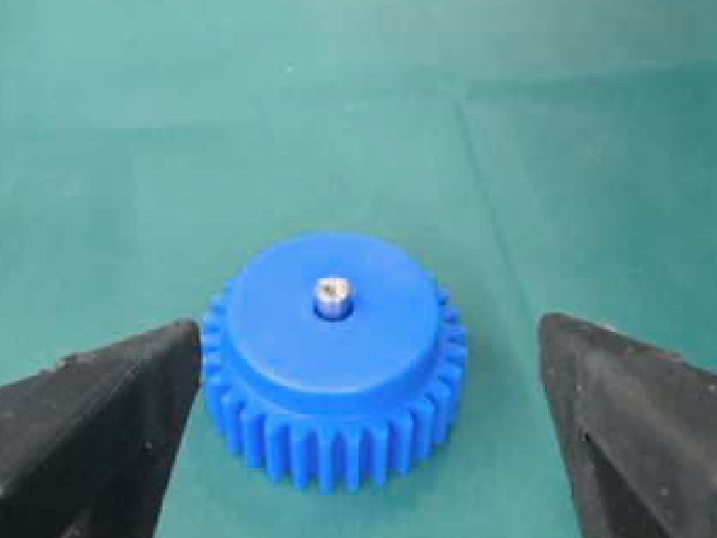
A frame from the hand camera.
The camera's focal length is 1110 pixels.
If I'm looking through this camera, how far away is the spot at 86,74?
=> Close to 54.3 cm.
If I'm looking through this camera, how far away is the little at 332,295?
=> Close to 36.2 cm.
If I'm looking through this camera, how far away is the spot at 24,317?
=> Close to 43.4 cm.
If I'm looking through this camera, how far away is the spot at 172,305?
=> Close to 43.6 cm.
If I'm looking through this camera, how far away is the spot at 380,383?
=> Close to 34.9 cm.
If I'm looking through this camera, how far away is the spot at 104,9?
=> Close to 57.8 cm.
